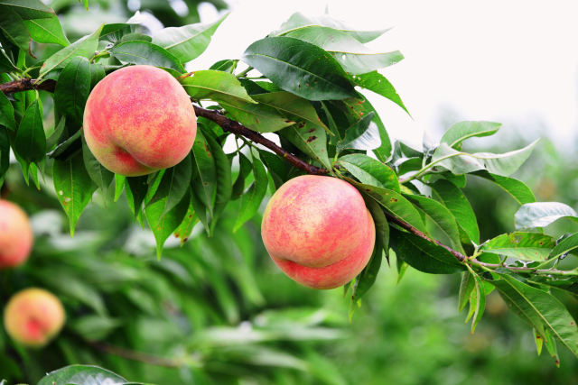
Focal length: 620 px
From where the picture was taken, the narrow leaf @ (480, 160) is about 0.47 m away.
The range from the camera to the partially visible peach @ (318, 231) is 0.42 m.
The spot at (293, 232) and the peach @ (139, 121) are 0.12 m apart.
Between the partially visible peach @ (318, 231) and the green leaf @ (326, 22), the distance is 0.15 m.
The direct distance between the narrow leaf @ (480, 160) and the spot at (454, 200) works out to 0.05 m.
